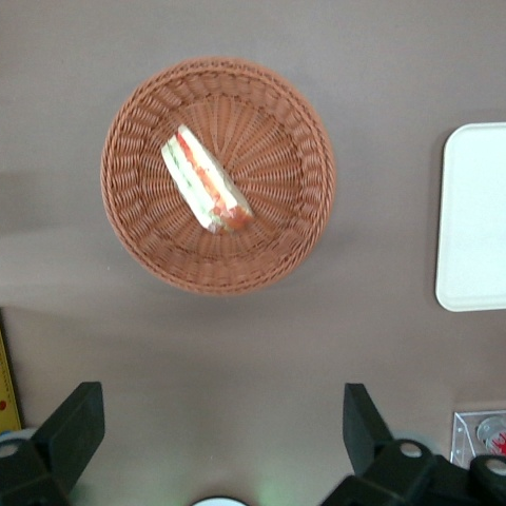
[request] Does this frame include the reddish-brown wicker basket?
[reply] yes
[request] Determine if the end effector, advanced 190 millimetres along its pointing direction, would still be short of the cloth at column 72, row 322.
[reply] cloth not visible
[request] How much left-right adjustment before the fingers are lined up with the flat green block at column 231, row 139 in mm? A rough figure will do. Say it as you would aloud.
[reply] no flat green block in this image
